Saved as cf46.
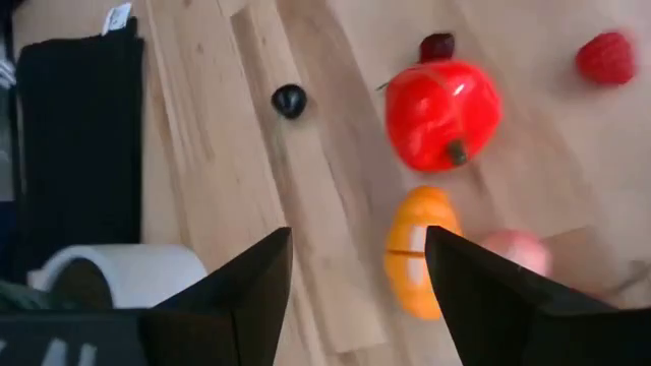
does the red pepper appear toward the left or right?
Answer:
Right.
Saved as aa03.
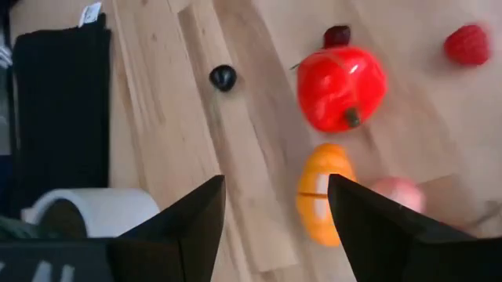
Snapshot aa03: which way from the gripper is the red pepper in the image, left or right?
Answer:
Right.
